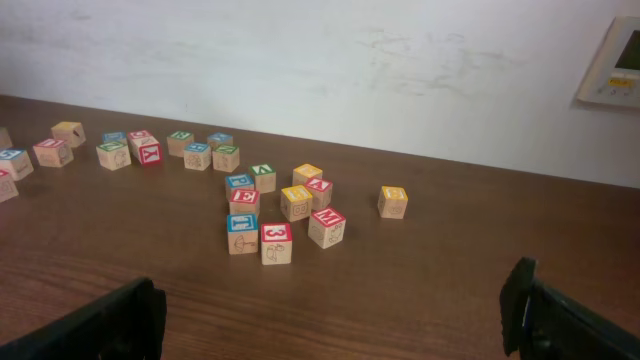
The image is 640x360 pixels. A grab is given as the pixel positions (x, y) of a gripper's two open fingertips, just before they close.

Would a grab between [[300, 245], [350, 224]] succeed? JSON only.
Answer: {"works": true}

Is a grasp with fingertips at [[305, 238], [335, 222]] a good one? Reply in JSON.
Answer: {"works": true}

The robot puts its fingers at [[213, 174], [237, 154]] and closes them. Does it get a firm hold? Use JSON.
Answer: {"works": true}

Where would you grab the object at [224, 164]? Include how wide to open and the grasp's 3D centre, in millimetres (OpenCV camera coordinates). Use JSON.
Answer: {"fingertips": [[225, 176], [242, 156]], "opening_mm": 69, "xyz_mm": [-126, -20, 496]}

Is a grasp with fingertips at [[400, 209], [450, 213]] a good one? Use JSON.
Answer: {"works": false, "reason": "finger_hits_object"}

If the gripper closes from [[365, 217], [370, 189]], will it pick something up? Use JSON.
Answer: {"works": false, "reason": "slips"}

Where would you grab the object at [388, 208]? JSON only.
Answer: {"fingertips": [[364, 205], [415, 212]]}

